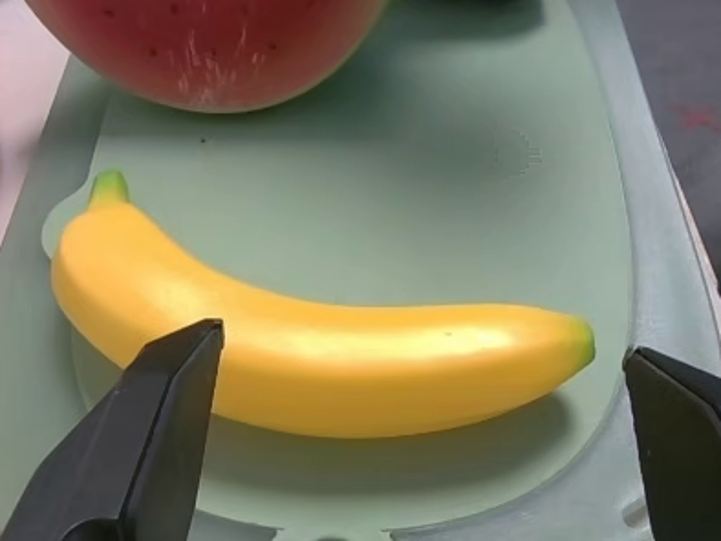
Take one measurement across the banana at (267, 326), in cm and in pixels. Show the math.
True size ≈ 13.3 cm
Endpoints: (54, 259), (522, 406)
Apparent size = sqrt((522 - 54)^2 + (406 - 259)^2) = 491 px
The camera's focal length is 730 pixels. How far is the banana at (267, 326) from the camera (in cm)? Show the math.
Distance from the camera = focal length * true size / apparent size = 730 * 13.3 / 491 = 19.8 cm
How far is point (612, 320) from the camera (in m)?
0.217
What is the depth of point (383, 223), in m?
0.242
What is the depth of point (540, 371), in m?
0.182
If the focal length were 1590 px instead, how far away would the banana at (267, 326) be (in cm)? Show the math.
Distance from the camera = focal length * true size / apparent size = 1590 * 13.3 / 491 = 43.1 cm
